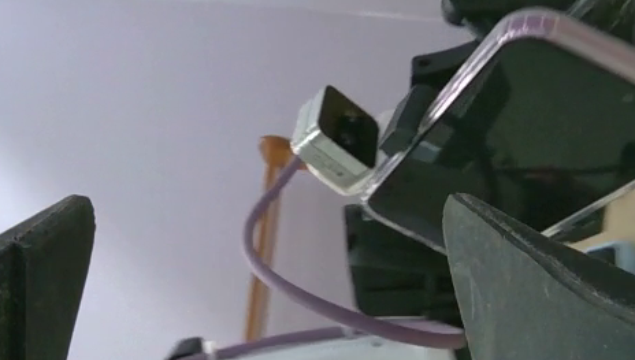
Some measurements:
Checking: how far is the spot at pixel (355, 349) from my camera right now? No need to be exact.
It's roughly 38 centimeters from the lens.
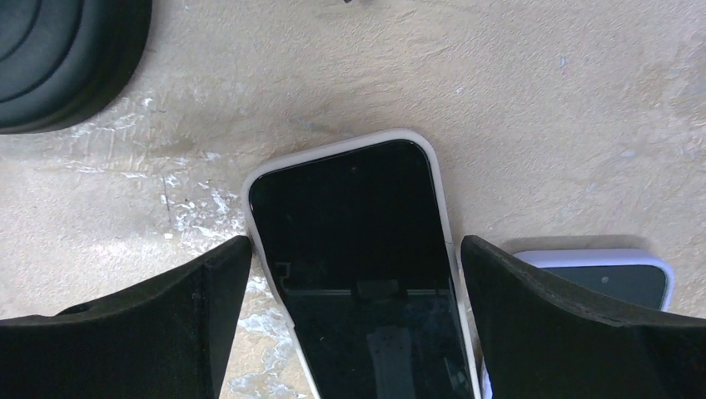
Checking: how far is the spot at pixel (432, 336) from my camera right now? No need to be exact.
It's roughly 16 centimeters from the lens.
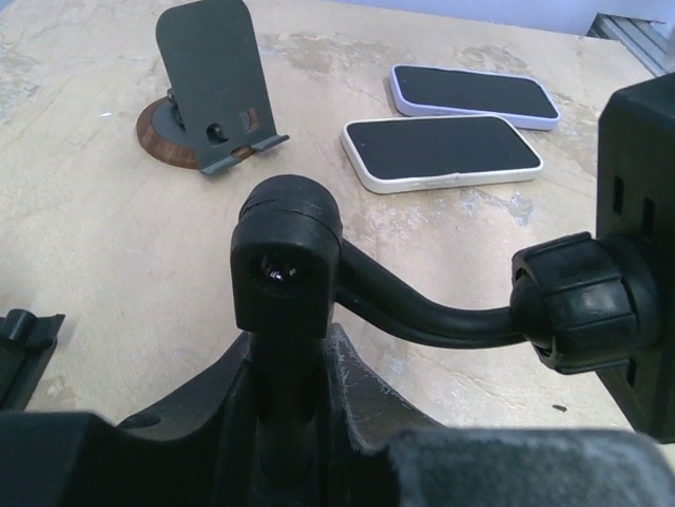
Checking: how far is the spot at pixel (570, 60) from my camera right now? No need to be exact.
It's roughly 53 centimeters from the lens.
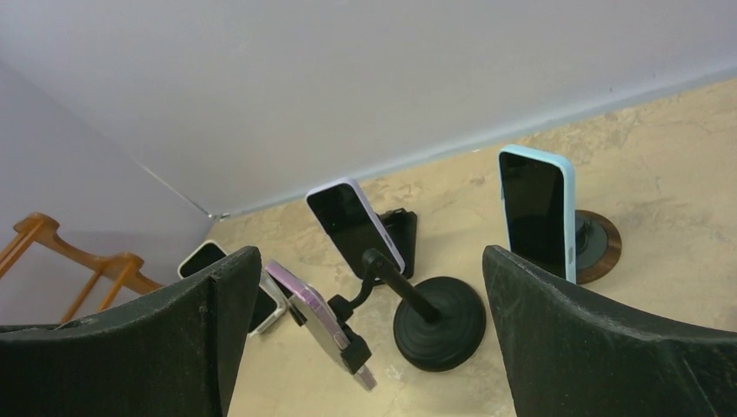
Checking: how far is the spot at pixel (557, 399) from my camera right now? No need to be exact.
It's roughly 9 centimeters from the lens.
